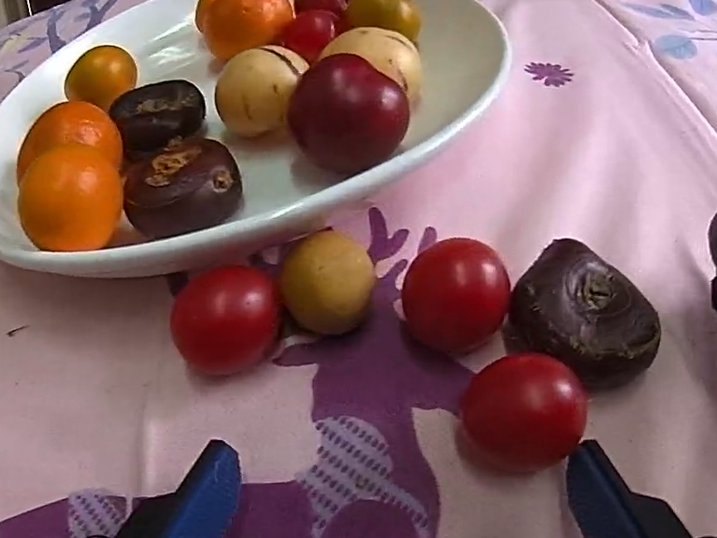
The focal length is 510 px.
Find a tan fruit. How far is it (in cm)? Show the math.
Pixel: (327, 281)
Edge pixels: (304, 238), (351, 330)
Size in the image = √((351 - 304)² + (330 - 238)²) = 103 px
Actual size ≈ 2.8 cm
Depth = focal length × actual size / size in the image = 510 × 2.8 / 103 = 13.9 cm
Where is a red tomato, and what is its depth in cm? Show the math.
Pixel: (523, 409)
Edge pixels: (458, 419), (588, 407)
Size in the image = √((588 - 458)² + (419 - 407)²) = 131 px
Actual size ≈ 3.1 cm
Depth = focal length × actual size / size in the image = 510 × 3.1 / 131 = 12.1 cm
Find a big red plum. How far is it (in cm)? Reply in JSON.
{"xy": [348, 114], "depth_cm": 15.0}
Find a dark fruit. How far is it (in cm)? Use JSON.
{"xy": [583, 308], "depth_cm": 12.9}
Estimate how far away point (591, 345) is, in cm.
12.3
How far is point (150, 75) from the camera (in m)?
0.238
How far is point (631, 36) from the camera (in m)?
0.271
